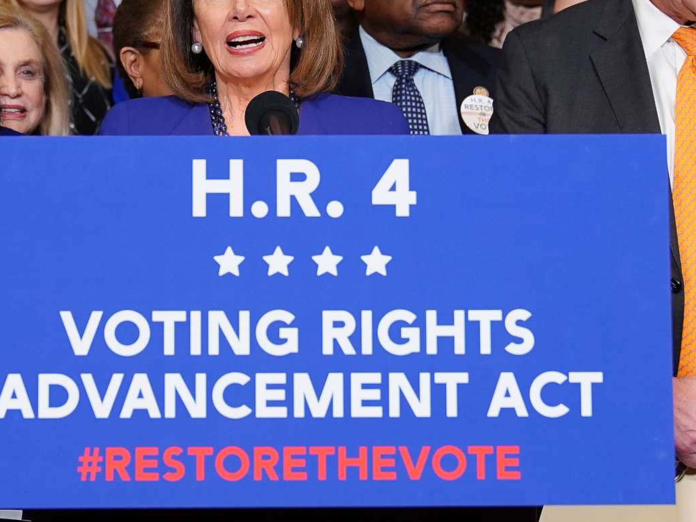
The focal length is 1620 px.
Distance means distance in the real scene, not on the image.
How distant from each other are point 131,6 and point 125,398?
88.3 inches

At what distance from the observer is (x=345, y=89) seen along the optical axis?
397cm

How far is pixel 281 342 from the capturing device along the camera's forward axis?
1.74 meters

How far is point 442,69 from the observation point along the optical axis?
4.14 m

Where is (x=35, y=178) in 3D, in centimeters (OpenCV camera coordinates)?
(-34, -9, 174)

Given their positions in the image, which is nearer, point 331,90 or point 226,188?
point 226,188

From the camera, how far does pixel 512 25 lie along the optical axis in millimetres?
5108

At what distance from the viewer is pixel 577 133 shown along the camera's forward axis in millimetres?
2083

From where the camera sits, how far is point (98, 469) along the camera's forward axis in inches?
68.0

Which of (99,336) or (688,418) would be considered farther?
(688,418)

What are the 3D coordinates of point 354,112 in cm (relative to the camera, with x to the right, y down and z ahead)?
(1, -22, 237)

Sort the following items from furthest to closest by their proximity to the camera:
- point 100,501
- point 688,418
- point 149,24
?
point 149,24
point 688,418
point 100,501

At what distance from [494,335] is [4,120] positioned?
7.00 feet

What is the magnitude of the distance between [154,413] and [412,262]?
322mm

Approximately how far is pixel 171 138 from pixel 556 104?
0.96 meters

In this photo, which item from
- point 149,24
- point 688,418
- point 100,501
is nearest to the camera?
point 100,501

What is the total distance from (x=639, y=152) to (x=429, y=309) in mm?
287

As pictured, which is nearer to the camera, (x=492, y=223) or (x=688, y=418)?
(x=492, y=223)

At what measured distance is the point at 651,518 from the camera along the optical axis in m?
2.42

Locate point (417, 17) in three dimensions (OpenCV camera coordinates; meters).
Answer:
(0.17, -0.61, 4.05)

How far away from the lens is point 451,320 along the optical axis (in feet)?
5.79

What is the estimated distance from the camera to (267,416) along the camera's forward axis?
68.7 inches

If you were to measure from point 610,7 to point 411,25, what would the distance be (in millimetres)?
1491
